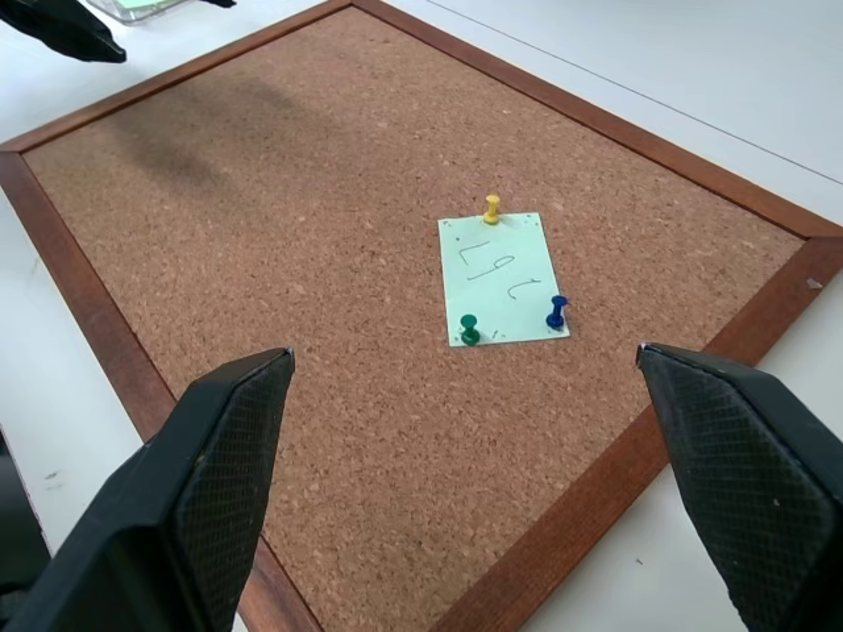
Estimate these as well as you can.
Q1. If a horizontal line swept down the image from its top edge, which would it touch first, the blue pin at pixel (x=556, y=312) or the yellow pin at pixel (x=490, y=206)?
A1. the yellow pin

Q2. Hit the blue pin at pixel (x=556, y=312) from its left side, as seen in the image: would it move toward the picture's middle?
A2. no

